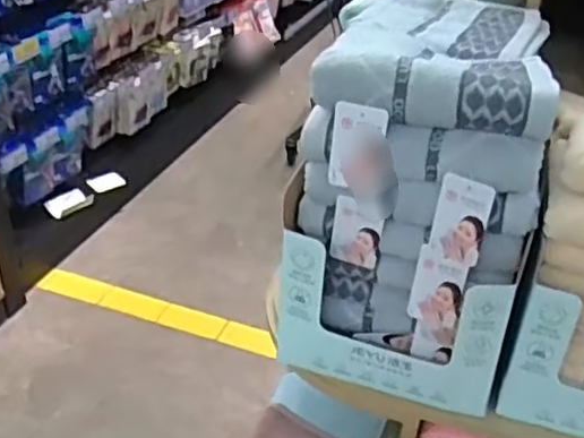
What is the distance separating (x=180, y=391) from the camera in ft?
6.83

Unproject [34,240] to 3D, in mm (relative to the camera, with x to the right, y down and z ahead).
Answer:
(-843, 73, 2489)

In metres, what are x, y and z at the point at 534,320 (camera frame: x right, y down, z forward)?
(0.197, 0.082, 0.569)

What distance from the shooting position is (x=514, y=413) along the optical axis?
2.097 ft

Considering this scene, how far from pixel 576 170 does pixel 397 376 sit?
0.777ft

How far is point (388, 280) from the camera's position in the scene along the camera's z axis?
61.6cm

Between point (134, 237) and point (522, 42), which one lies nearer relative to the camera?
point (522, 42)

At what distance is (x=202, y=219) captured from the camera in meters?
2.83

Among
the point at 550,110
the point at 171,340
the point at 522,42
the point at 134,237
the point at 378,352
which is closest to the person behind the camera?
the point at 550,110

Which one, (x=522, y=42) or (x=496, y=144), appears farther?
(x=522, y=42)

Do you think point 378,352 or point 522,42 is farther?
point 522,42

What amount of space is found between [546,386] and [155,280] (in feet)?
6.85

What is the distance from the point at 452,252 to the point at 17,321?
206.6 cm

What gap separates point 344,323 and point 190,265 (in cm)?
200.6

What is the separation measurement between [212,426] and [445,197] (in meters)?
1.67

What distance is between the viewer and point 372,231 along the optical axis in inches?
23.17

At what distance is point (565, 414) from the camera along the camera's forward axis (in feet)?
2.03

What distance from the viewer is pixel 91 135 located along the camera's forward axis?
107.25 inches

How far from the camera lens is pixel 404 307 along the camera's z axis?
2.058ft

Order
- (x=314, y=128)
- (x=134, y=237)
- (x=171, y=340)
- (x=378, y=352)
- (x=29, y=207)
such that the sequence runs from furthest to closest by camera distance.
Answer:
(x=134, y=237) > (x=29, y=207) > (x=171, y=340) > (x=378, y=352) > (x=314, y=128)

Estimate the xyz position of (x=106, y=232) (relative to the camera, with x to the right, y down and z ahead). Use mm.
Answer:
(-682, 52, 2778)

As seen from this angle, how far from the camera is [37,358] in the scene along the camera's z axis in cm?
212.0

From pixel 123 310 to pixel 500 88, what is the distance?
6.816 feet
